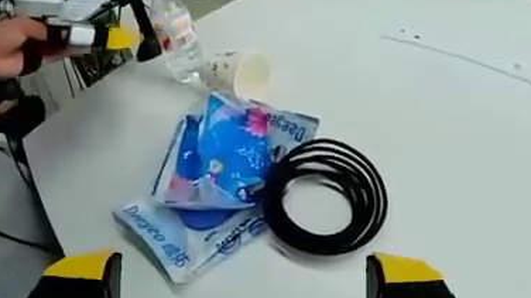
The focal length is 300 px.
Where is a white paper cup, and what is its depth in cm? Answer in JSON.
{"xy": [242, 74], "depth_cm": 38.0}
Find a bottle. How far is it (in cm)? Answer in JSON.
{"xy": [170, 17], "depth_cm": 41.6}
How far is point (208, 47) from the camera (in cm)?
57.9
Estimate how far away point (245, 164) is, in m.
0.299
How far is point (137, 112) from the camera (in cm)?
45.3
